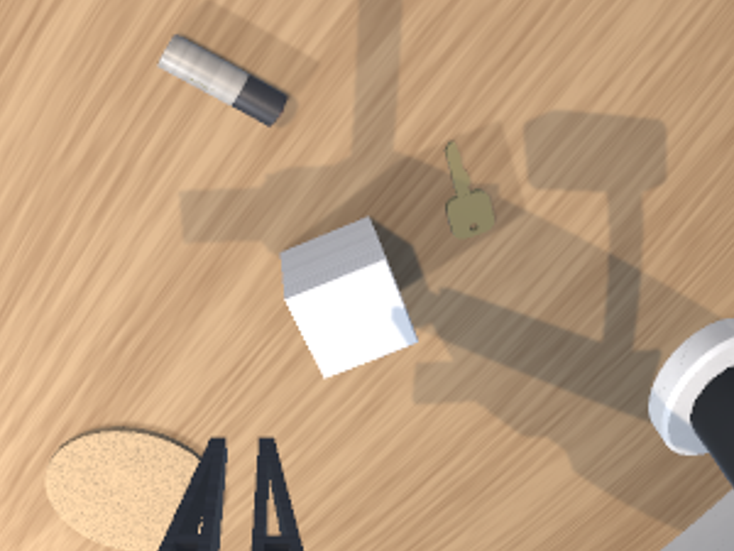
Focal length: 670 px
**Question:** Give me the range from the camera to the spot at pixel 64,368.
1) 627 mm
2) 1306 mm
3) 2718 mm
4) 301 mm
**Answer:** 4)

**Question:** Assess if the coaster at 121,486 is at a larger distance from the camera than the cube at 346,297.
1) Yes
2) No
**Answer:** 1)

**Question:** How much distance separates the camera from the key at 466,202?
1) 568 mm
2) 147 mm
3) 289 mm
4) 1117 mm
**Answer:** 3)

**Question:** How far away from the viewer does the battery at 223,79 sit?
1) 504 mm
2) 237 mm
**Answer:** 2)

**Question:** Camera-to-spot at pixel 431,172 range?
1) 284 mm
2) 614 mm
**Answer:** 1)

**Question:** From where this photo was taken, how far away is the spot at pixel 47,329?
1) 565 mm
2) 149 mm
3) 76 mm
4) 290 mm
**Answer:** 4)

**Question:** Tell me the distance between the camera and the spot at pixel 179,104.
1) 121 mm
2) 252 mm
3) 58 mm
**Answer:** 2)

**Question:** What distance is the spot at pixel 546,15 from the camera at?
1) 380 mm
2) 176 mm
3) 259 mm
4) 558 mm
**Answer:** 3)

